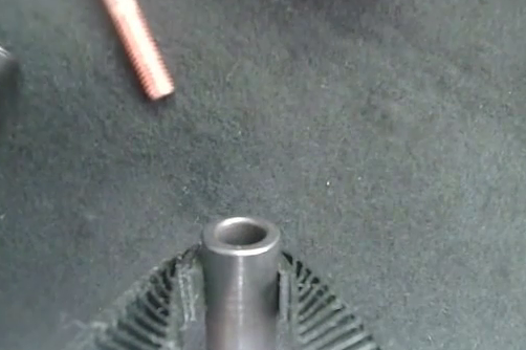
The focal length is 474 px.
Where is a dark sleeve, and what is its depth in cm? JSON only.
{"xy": [240, 300], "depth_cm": 11.3}
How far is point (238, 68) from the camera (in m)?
0.168
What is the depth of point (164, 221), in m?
0.167
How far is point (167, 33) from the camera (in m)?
0.165
